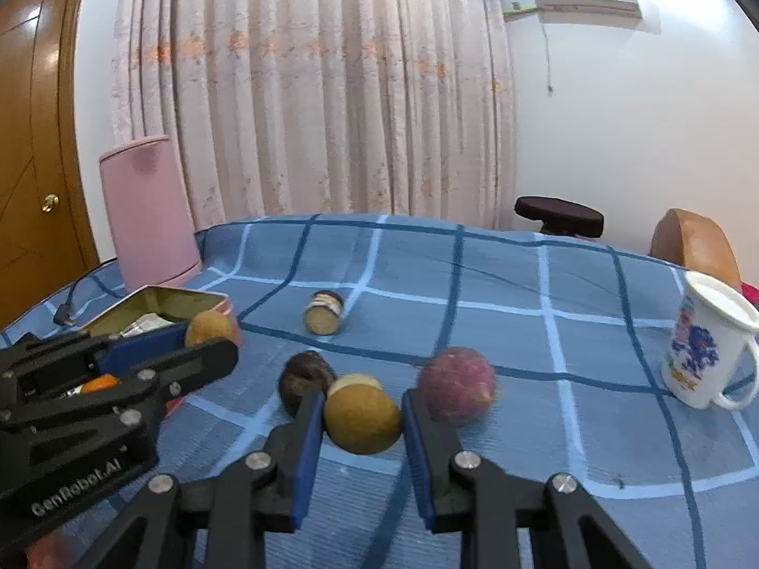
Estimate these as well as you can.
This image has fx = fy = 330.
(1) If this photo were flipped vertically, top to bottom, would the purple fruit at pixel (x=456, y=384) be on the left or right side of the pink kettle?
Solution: right
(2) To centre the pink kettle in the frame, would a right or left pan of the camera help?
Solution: left
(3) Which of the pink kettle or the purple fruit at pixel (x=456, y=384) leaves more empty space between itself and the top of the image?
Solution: the purple fruit
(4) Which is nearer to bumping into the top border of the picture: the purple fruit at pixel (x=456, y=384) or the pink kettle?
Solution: the pink kettle
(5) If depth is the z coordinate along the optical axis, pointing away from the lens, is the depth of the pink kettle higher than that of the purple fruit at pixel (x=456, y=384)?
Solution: yes
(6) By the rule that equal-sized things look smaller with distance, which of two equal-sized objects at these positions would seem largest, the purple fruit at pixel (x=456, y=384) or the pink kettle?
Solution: the purple fruit
